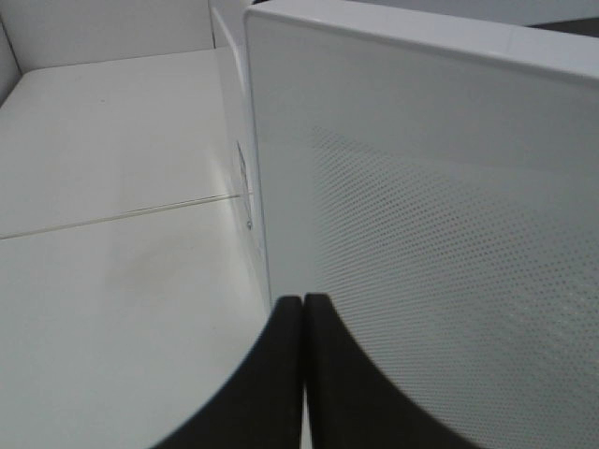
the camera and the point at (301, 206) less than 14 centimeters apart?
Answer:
No
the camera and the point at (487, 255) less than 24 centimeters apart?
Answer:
Yes
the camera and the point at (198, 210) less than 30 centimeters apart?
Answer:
No
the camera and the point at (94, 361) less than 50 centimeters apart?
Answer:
Yes
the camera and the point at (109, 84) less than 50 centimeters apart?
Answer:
No
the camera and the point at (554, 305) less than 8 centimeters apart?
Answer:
No
